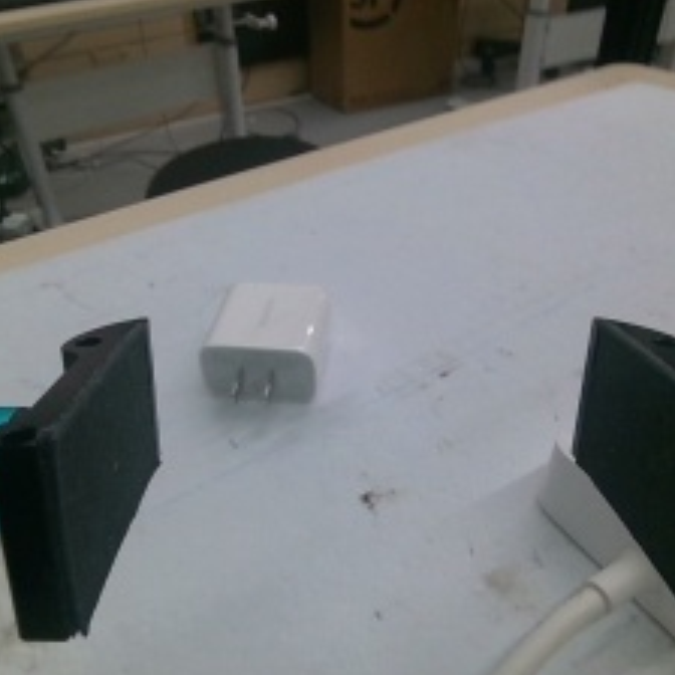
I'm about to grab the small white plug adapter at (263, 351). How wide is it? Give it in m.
0.047m
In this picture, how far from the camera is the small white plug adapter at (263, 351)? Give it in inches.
10.0in
